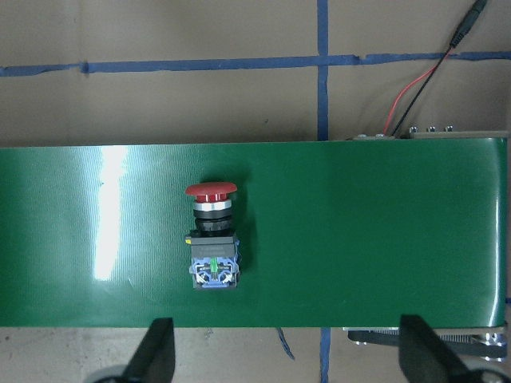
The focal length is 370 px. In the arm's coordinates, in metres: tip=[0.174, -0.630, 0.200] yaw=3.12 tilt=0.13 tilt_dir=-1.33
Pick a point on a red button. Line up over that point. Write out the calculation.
Red button: pixel (208, 191)
Going straight down, the gripper lands at: (278, 265)
Error right in the image ≈ -0.051 m
Error up in the image ≈ 0.061 m
Image right, in the arm's axes = (cos(yaw), sin(yaw)) = (cos(3.12), sin(3.12)) = (-1.000, 0.022)
Image up, in the arm's axes = (-sin(yaw), cos(yaw)) = (-0.022, -1.000)
Move = error right × image right + error up × image up = -0.051 × (-1.000, 0.022) + 0.061 × (-0.022, -1.000) = (0.050, -0.062) m
New position = tip + move = (0.174, -0.630) + (0.050, -0.062) = (0.224, -0.692) m
Length of the move = √(0.050² + (-0.062)²) = 0.080 m
Lined up already (within 0.02 m)? 0.080 ≥ 0.02, so no
